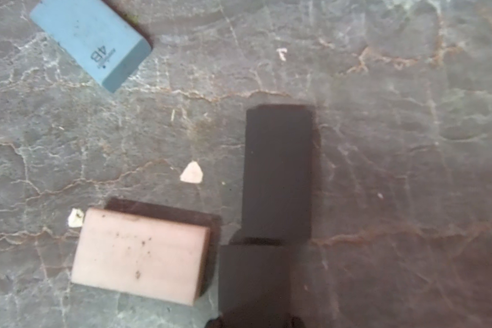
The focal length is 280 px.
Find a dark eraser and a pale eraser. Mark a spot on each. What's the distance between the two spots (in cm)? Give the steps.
Dark eraser: at (276, 192), depth ≈ 10.1 cm
Pale eraser: at (141, 256), depth ≈ 9.9 cm
Difference across the image ≈ 5.1 cm
Depth difference = 10.1 - 9.9 = 0.2 cm
Distance = √(difference across the image² + depth difference²) = √(5.1² + 0.2²) = 5.1 cm
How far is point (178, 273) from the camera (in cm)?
9.7
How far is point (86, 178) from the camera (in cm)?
11.4
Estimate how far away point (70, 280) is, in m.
0.108
